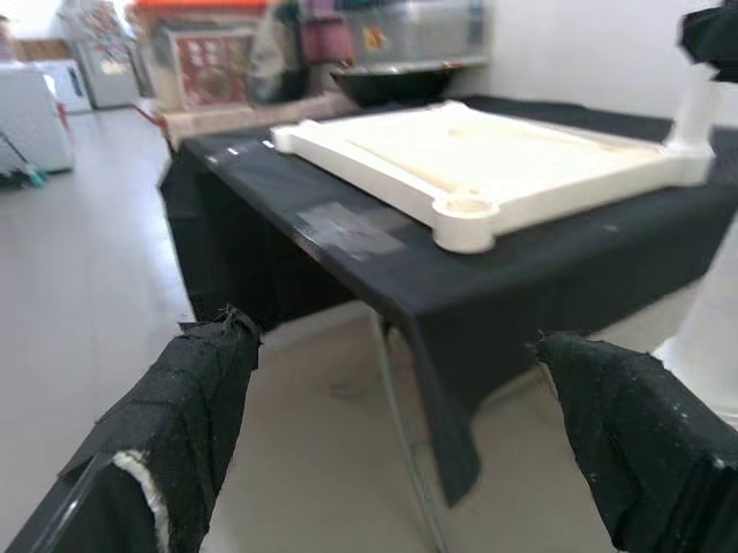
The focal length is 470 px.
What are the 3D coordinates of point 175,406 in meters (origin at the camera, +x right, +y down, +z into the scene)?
(-0.029, 0.020, 0.068)

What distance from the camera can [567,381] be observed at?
0.309 ft

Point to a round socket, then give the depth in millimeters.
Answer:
(465, 219), 422 millimeters

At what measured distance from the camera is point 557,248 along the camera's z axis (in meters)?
0.434

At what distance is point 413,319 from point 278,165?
48.6 centimetres

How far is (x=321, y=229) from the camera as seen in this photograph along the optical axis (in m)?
0.506

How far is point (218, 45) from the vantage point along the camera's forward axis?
4.295 ft

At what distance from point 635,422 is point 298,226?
470 millimetres

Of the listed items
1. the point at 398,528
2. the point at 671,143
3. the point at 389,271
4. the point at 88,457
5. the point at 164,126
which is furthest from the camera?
the point at 164,126

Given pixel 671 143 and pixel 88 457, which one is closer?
pixel 88 457

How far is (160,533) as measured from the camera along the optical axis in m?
0.064

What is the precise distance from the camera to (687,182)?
56.6 centimetres

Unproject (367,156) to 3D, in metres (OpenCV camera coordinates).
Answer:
(-0.011, -0.160, 0.642)

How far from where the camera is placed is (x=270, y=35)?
135.2 cm

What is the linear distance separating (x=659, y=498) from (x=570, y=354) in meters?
0.031

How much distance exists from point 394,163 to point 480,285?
288 millimetres

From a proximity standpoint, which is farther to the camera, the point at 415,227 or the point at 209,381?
the point at 415,227

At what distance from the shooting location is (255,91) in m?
1.380
